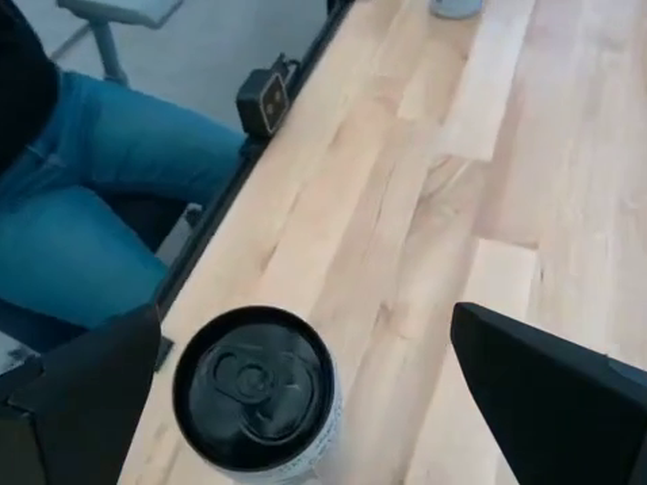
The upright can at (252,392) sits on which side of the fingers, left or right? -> Going by the photo, left.
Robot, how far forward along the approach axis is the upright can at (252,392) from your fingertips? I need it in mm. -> Approx. 20 mm.
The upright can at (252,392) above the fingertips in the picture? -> No.
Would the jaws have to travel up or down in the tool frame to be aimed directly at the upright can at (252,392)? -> Go down.
